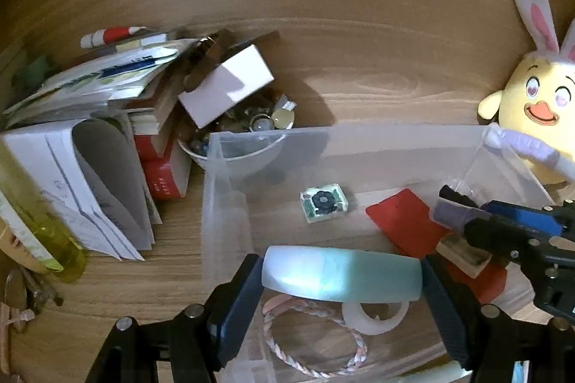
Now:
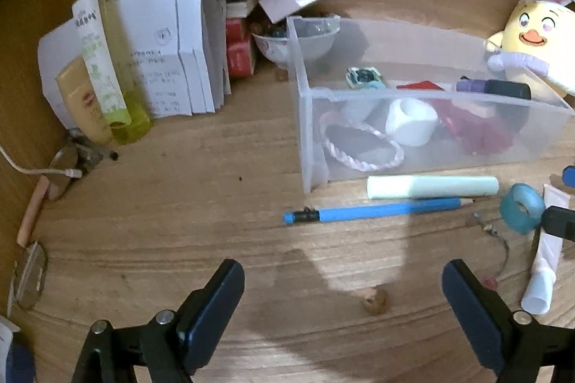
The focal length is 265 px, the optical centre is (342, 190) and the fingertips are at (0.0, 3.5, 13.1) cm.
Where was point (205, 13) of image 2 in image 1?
[91, 163]
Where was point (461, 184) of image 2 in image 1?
[430, 379]
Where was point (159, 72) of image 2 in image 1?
[74, 217]
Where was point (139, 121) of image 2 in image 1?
[72, 256]
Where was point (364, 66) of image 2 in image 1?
[324, 184]
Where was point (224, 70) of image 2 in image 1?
[147, 198]
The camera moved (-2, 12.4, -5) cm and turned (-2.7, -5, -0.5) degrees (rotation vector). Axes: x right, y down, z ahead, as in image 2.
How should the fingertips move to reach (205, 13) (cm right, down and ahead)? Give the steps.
Same point in image 1: (91, 163)
Lens distortion: too large to triangulate
Depth by eye ~ 16.1 cm
Right of the camera ~ -11.4 cm
Down from the camera ~ -14.6 cm
Offset = (right, down, depth) - fingertips = (-11.4, -14.6, 16.1) - (0.0, 3.5, 13.1) = (-11.4, -18.1, 3.0) cm
Between the fingers? no
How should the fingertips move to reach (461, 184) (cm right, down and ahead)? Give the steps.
Same point in image 1: (430, 379)
Lens distortion: too large to triangulate
Depth by eye ~ 18.4 cm
Right of the camera ~ 8.9 cm
Down from the camera ~ -0.4 cm
Offset = (right, down, depth) - fingertips = (8.9, -0.4, 18.4) - (0.0, 3.5, 13.1) = (8.9, -3.9, 5.3) cm
Between the fingers? no
